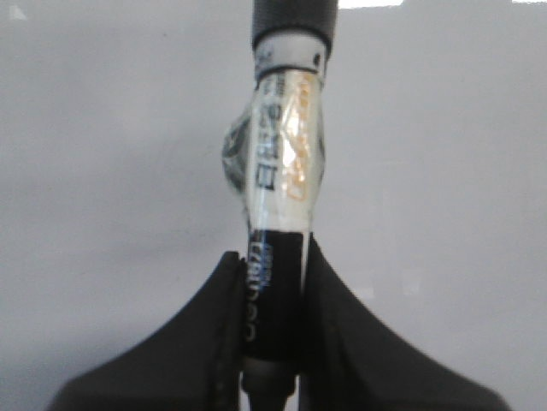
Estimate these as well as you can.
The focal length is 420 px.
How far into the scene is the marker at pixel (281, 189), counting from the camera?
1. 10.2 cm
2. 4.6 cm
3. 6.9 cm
1.
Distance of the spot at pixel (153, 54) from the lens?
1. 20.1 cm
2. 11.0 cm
1.
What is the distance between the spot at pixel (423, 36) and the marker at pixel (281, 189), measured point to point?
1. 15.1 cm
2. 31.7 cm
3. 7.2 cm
1.
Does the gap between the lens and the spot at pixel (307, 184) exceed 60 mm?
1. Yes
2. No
1.
